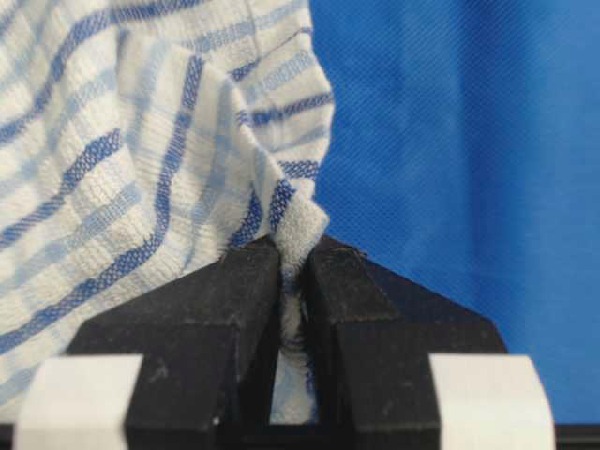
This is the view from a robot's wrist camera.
Estimate the camera's range to the towel at (142, 141). Answer: Estimated at 16.8 centimeters.
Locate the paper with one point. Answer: No paper in view, so I can't say.
Say the depth of pixel (68, 284). Answer: I'd say 16.2 centimeters.
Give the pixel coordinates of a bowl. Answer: This image doesn't seem to have a bowl in it.
Find the distance between pixel (340, 355) and the camera. Answer: Around 8.0 centimeters.
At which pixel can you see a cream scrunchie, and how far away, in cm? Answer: I don't see the cream scrunchie anywhere in the frame.
